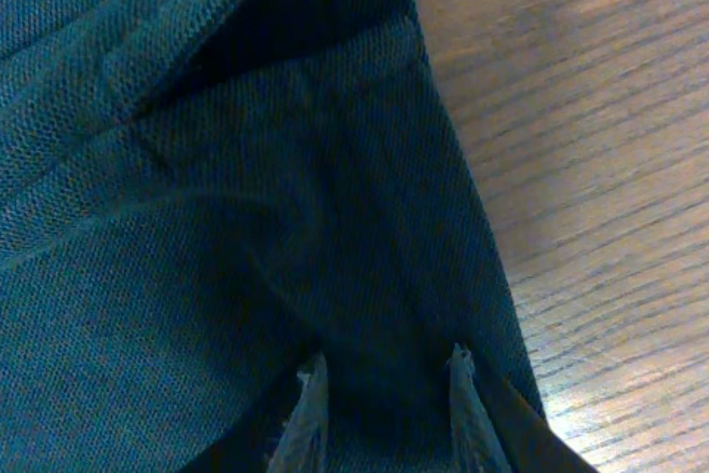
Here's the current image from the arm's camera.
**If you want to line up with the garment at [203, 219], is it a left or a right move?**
left

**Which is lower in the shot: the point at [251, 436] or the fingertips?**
the point at [251, 436]

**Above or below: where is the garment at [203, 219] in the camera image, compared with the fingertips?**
above

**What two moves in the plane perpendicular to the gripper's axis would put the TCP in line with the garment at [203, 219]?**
0.035 metres left, 0.031 metres up

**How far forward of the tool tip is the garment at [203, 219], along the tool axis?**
0.009 metres

